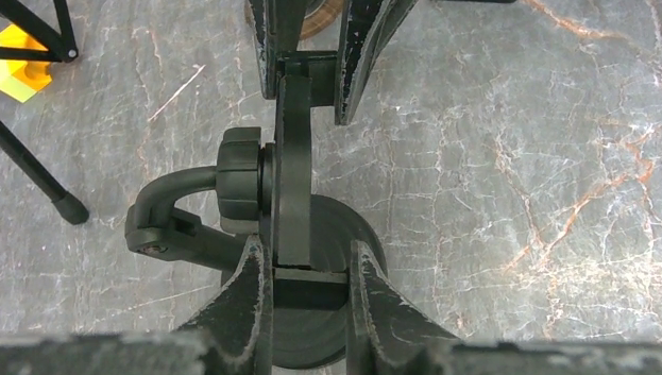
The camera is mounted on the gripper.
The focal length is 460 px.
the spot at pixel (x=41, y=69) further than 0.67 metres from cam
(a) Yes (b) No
(b)
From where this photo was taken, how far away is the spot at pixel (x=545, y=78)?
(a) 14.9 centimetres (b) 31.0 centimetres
(b)
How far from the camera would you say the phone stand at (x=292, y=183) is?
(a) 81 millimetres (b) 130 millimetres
(b)
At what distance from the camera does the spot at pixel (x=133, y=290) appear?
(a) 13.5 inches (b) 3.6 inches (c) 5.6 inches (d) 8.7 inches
(a)
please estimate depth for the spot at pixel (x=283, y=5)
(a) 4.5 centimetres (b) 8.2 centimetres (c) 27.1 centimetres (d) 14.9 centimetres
(d)
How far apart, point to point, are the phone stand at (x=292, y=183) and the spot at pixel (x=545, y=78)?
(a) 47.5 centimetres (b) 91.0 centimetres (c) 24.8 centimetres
(c)
